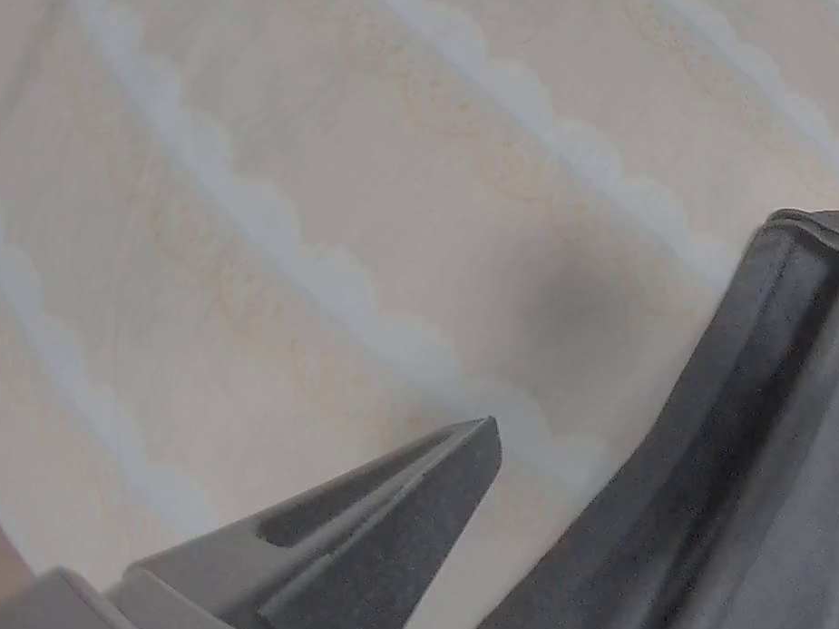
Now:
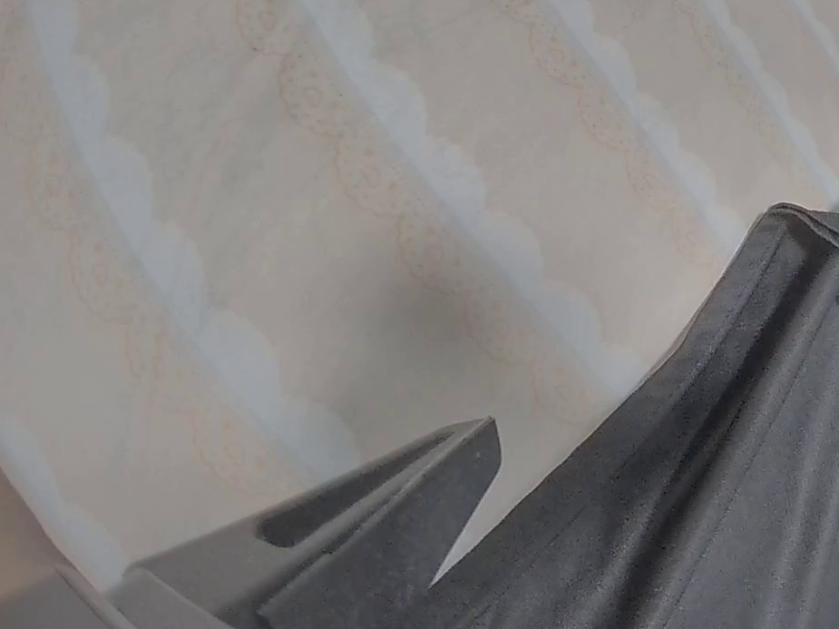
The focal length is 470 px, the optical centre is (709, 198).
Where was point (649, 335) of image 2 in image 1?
[617, 416]
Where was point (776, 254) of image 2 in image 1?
[782, 278]
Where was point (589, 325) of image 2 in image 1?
[534, 421]
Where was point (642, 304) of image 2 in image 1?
[601, 382]
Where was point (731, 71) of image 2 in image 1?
[691, 54]
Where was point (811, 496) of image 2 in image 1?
out of view
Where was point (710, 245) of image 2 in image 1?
[687, 288]
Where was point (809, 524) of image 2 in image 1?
out of view
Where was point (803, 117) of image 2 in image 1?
[803, 88]
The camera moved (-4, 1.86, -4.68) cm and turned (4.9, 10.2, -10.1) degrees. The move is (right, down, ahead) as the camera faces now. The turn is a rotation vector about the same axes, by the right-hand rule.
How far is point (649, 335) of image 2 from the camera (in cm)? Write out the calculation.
Match in image 1: (617, 416)
Lens distortion: too large to triangulate
Depth by eye ≈ 16.4 cm
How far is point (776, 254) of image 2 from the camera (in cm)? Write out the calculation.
Match in image 1: (782, 278)
Lens distortion: small
Without the rotation = (782, 278) rotated by (-4.9, -10.2, 10.1) degrees = (680, 323)
Disparity in x = 680 - 776 = -96 px
Pixels from centre = 680 - 709 = -29 px
Depth = (focal length * move right - pixels from centre * move ahead) / disparity = (470 * (-4) - (-29) * (-4.68)) / (-96) = (-1880 - 135.72) / (-96) = -2015.72 / (-96) = 21.0 cm
